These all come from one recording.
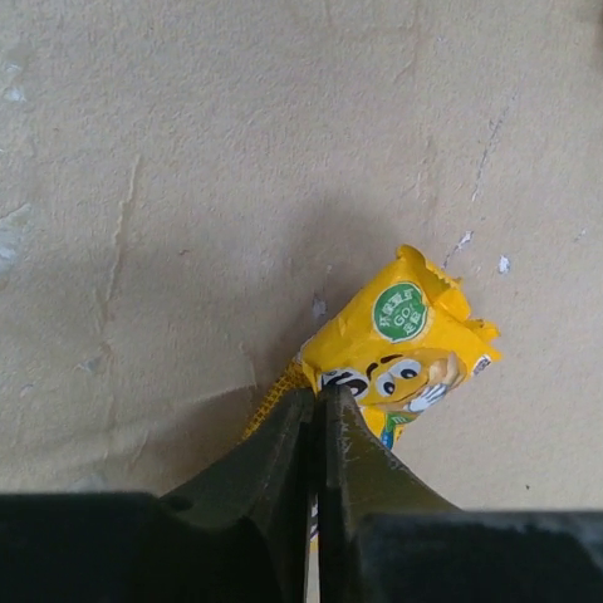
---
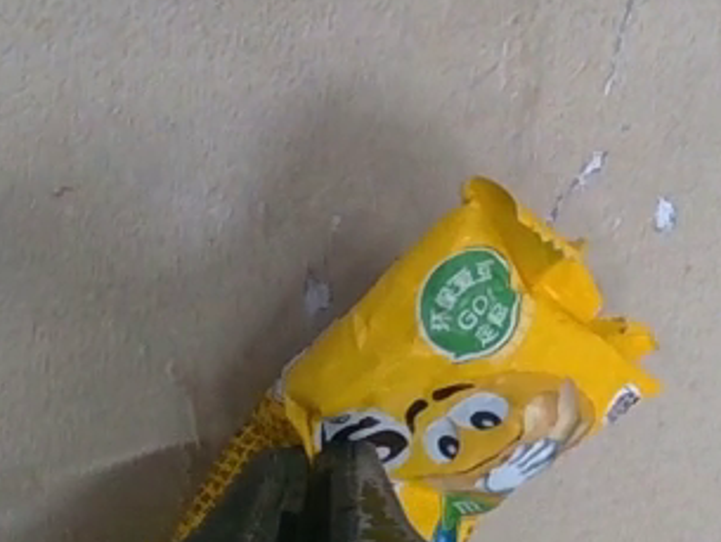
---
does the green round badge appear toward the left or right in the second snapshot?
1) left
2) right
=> 2
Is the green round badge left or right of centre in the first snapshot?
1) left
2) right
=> 2
